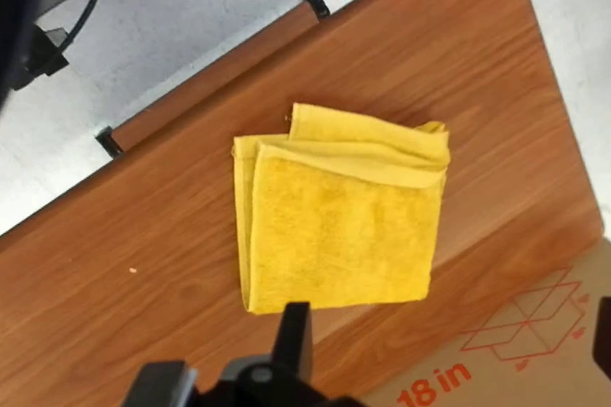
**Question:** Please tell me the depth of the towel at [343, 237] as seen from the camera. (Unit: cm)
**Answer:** 47.7cm.

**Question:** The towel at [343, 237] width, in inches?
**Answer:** 7.2in.

